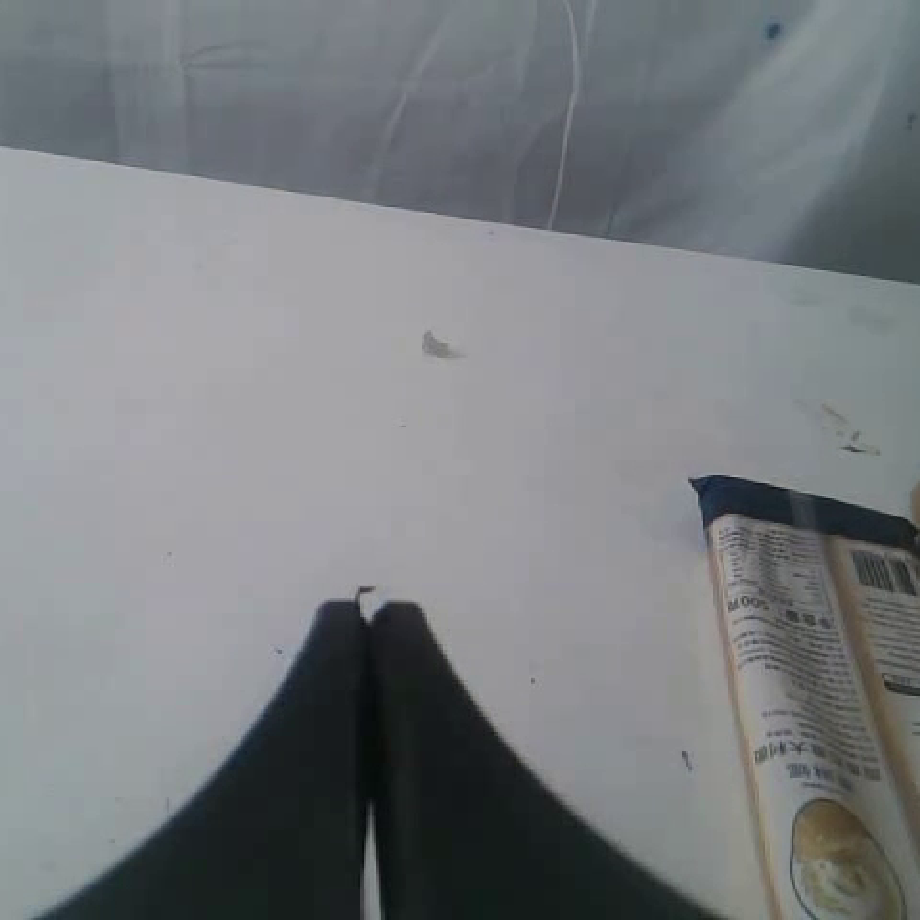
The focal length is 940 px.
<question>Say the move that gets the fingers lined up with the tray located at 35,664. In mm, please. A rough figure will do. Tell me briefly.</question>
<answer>I can't spot any tray.</answer>
